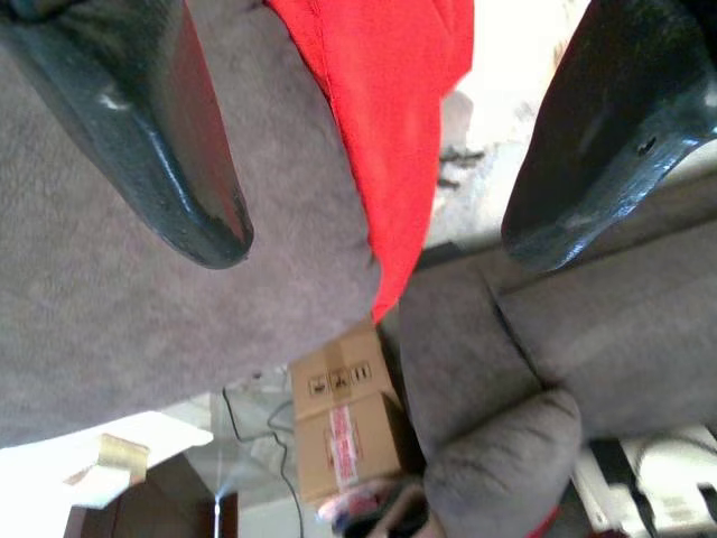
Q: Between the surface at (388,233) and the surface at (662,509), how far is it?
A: 90 cm
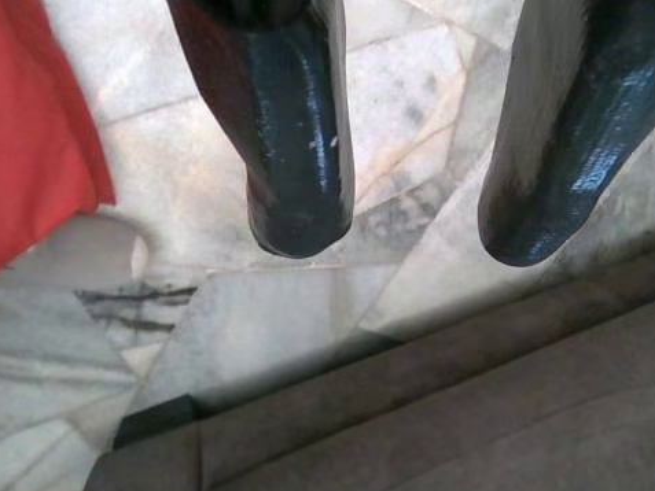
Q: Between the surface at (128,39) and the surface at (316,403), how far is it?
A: 58 cm
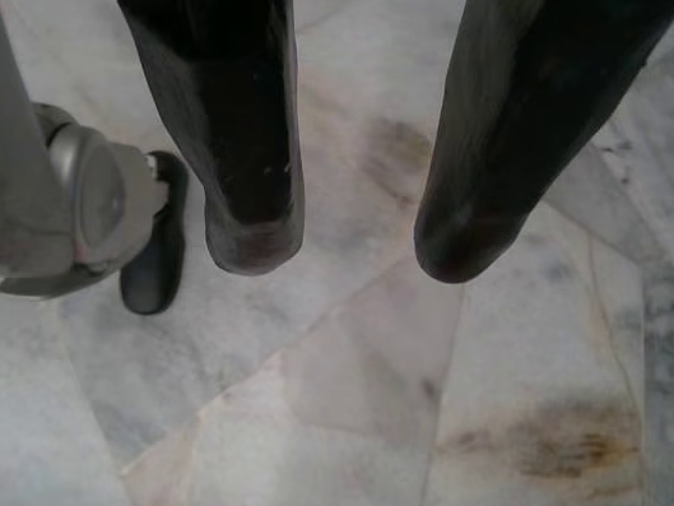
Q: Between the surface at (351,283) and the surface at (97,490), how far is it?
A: 37 cm
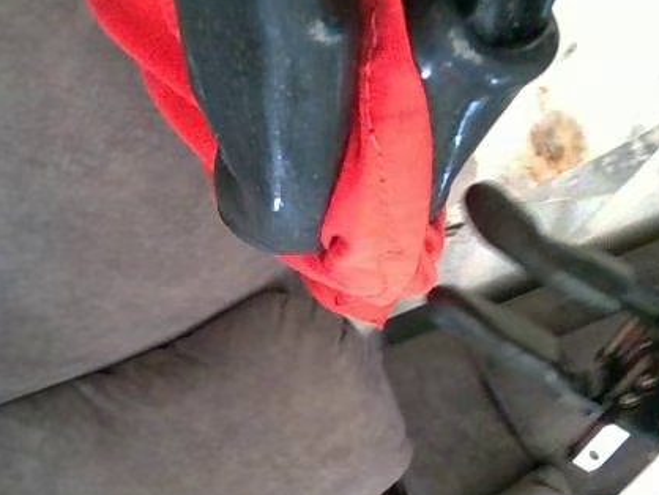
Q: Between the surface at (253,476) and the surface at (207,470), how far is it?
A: 4 cm
